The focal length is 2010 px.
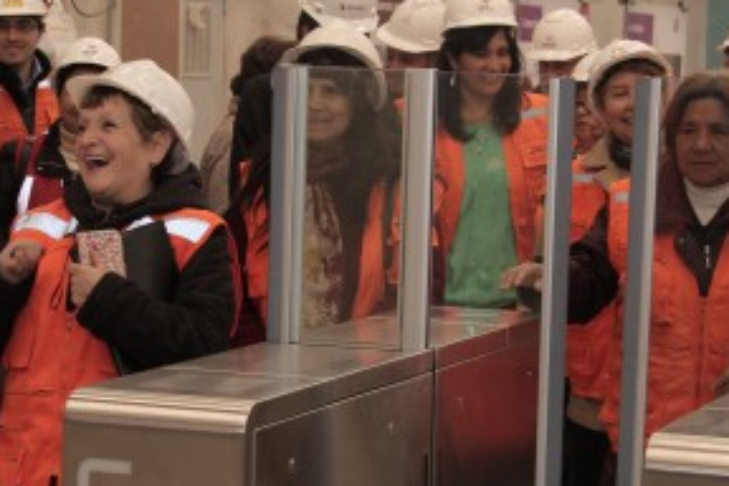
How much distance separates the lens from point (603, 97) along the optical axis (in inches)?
203

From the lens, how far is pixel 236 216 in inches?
172

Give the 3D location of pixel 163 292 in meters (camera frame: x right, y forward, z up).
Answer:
(-0.35, 3.50, -0.09)

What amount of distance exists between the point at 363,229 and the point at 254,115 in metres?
0.98

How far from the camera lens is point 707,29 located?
17117 millimetres

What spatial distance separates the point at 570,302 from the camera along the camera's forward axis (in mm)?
4219

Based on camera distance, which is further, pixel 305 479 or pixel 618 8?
pixel 618 8

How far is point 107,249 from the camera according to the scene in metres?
3.45

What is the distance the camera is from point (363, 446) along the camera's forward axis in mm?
3411

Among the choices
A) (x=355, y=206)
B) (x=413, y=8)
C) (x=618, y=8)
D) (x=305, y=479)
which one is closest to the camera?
(x=305, y=479)

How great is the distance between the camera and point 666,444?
268cm

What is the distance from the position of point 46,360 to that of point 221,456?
661 mm

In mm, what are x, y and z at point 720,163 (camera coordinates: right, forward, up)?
(606, 3431, 136)

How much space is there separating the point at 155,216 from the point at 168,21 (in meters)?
6.36

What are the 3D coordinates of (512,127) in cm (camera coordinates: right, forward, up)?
(30, 410, 24)

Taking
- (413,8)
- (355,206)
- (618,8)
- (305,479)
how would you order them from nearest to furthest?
1. (305,479)
2. (355,206)
3. (413,8)
4. (618,8)

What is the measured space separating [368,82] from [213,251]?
0.46 m

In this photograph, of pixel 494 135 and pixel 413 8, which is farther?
pixel 413 8

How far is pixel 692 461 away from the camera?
264 centimetres

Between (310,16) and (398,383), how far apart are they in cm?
283

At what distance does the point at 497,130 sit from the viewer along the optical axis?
406 centimetres

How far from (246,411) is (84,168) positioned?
0.77 metres

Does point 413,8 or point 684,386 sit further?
point 413,8
